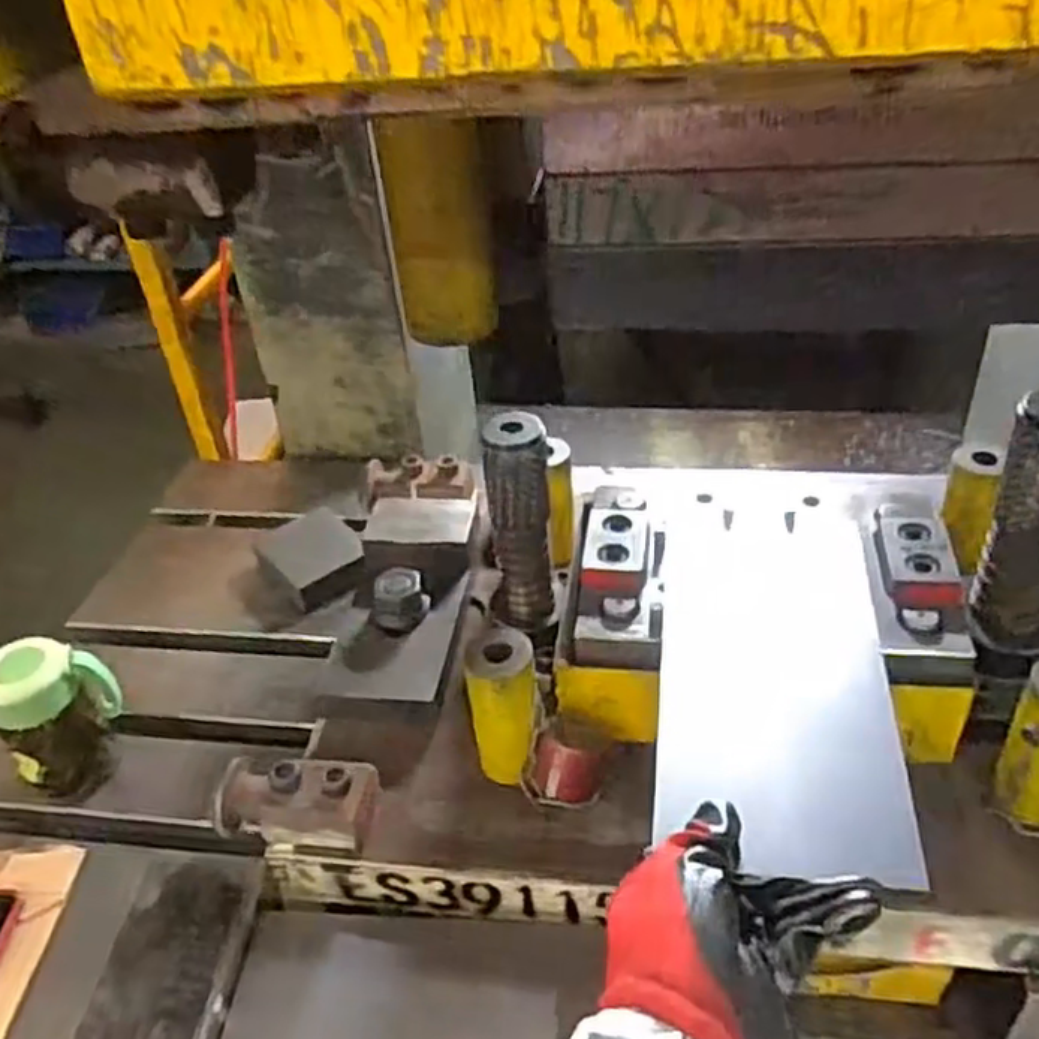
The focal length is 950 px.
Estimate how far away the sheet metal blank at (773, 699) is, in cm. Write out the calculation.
Endpoints: (790, 509), (790, 876)
Real span ≈ 20.3 cm
Span in the image = 876 - 509 = 367 px
Distance = focal length · real span / span in the image = 950 · 20.3 / 367 = 52.5 cm
